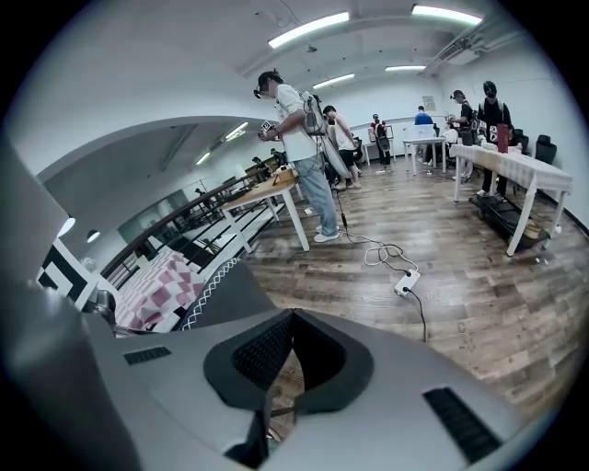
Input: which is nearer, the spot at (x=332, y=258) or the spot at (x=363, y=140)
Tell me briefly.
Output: Should be the spot at (x=332, y=258).
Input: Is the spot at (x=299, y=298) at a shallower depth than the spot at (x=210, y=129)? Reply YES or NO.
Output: YES
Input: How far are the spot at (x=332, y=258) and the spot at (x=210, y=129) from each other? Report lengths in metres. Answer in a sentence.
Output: It's about 5.82 meters.
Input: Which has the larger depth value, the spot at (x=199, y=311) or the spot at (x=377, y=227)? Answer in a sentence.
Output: It's the spot at (x=377, y=227).
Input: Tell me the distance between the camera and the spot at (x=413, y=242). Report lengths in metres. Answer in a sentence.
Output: The depth is 1.05 meters.
